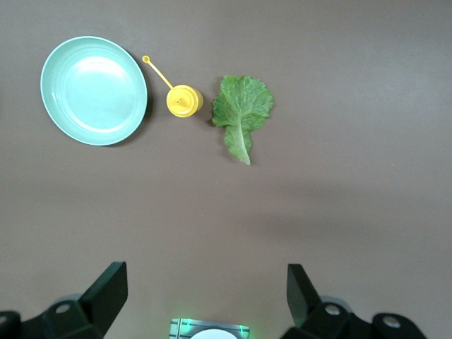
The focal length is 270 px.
### To point the jaws dead-on at the yellow squeeze bottle, how much should they move horizontally and vertically in the end effector's frame?
0.050 metres to the left, then 0.132 metres up

### For the green lettuce leaf, give the up-or-down offset from the gripper's boresight in the wrist image.
0.127 metres up

### For the next grasp on the green lettuce leaf, shift left or shift right?
Right

### What's the distance to the yellow squeeze bottle from the camera position?
0.396 metres

### Question for the scene: gripper goes 0.2 metres ahead in its facing direction — is the green lettuce leaf still beyond it?
Yes

